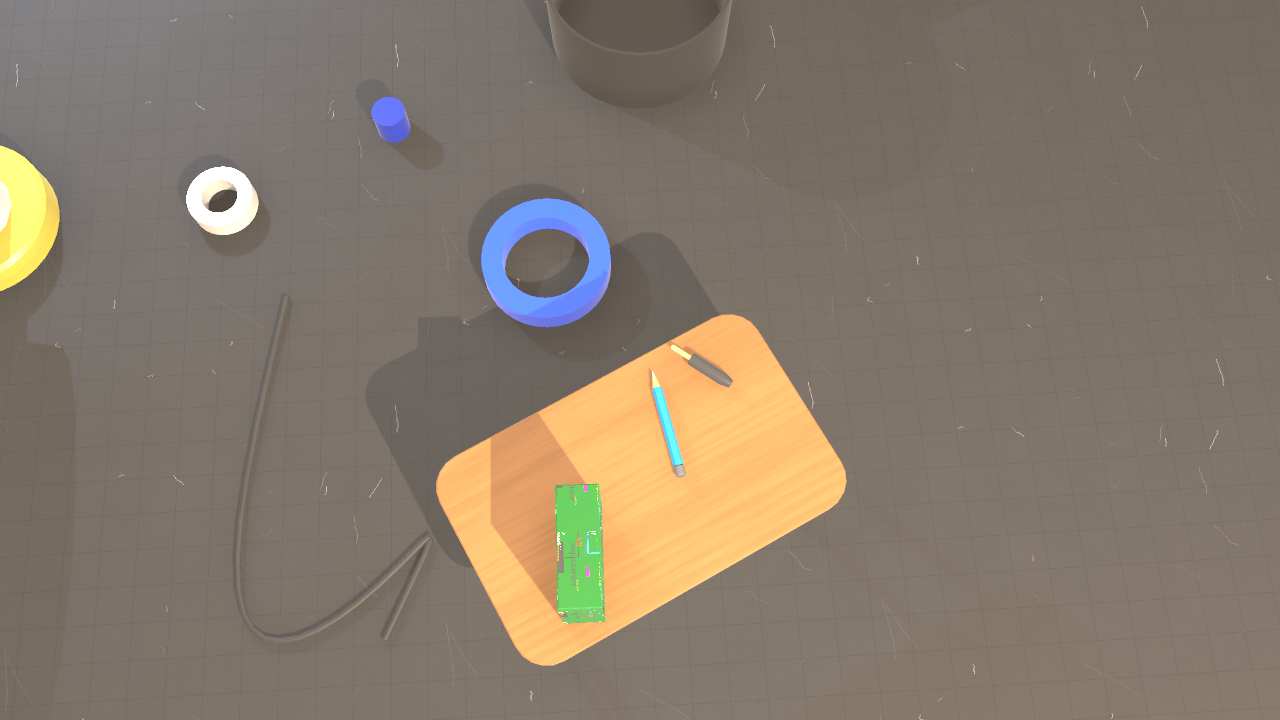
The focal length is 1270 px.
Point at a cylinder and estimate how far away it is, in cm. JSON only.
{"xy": [391, 119], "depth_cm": 114.5}
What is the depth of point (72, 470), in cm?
107.5
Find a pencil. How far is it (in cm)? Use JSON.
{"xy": [668, 428], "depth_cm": 96.0}
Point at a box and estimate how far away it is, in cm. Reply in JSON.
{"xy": [579, 553], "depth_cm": 85.6}
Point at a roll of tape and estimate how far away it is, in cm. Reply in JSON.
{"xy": [534, 221], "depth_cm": 112.6}
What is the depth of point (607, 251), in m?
1.112
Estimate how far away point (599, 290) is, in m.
1.102
